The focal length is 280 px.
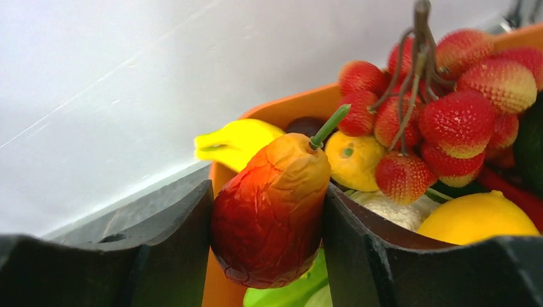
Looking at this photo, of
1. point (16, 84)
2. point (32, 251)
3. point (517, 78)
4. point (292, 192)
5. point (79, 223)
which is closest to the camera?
point (32, 251)

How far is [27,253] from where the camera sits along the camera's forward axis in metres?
0.04

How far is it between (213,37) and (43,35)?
19.8 centimetres

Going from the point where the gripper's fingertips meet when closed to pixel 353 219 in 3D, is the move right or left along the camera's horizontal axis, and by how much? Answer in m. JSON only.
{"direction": "right", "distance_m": 0.029}

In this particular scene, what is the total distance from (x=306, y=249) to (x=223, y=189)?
45 millimetres

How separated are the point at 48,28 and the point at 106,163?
0.27m

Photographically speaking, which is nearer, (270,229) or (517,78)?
(270,229)

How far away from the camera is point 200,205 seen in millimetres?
111

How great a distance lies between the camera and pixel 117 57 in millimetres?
364

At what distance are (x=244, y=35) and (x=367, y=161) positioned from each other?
0.25 meters

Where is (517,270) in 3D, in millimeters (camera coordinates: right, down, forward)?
(30, 14, 33)

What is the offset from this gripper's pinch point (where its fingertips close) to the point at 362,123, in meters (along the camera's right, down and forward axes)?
(0.074, -0.041, 0.070)

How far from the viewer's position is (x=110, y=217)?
2.033 ft

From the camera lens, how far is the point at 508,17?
0.41 m

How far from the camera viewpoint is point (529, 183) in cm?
18.4

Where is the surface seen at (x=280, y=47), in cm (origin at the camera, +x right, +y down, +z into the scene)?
(1.5, -15.4, 39.5)

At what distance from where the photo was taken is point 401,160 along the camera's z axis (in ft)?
0.63

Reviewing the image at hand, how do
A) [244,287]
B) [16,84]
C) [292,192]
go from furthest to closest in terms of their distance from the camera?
1. [16,84]
2. [244,287]
3. [292,192]

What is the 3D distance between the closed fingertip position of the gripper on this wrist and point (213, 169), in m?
0.16

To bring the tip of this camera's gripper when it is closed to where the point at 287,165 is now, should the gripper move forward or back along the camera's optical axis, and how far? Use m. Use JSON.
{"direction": "back", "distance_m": 0.040}

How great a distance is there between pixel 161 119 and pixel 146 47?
0.440 feet

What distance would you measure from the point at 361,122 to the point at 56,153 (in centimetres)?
52.5

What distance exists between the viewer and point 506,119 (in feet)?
0.60

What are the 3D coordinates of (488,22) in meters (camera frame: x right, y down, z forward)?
(0.329, -0.200, 0.414)

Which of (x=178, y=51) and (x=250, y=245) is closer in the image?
(x=250, y=245)

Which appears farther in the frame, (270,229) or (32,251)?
(270,229)

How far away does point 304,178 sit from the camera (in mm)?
110
